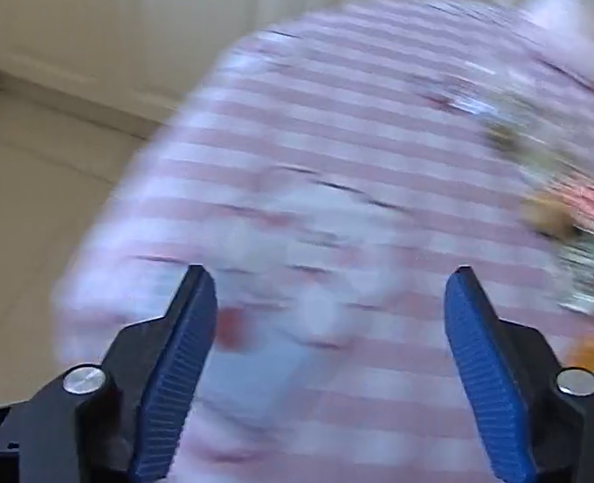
| depth at the spot at pixel 200,454 | 15.3 cm. |
| lens-to-spot at pixel 331,286 distance | 20.3 cm. |
| the spot at pixel 335,392 camera distance | 17.3 cm. |
| direct distance the spot at pixel 20,30–the spot at pixel 331,286 | 125.8 cm. |
